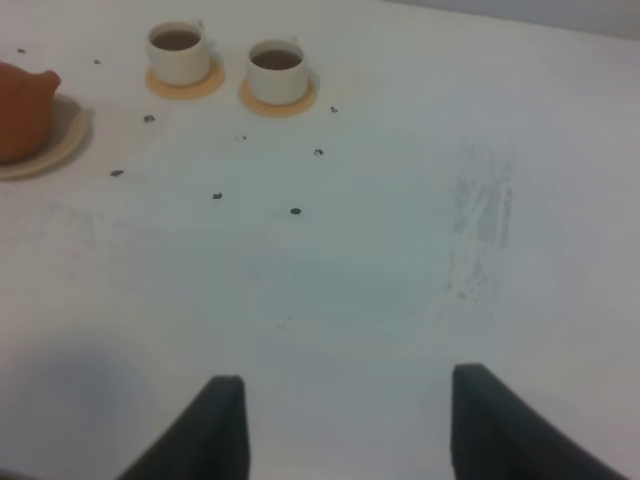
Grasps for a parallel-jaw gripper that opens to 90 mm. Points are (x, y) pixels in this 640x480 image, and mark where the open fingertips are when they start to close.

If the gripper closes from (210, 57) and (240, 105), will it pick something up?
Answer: No

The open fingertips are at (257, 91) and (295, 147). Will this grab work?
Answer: No

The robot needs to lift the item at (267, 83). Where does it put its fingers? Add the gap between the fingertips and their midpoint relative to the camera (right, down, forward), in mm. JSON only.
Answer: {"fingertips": [[236, 84], [319, 82]], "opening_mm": 77, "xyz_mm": [-37, -148, 556]}

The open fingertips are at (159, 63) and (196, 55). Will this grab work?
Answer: No

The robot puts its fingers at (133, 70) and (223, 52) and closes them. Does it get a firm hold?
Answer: Yes

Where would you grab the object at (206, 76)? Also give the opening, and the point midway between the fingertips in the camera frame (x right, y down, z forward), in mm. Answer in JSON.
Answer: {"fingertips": [[138, 66], [221, 57]], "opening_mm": 77, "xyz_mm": [-129, -172, 571]}

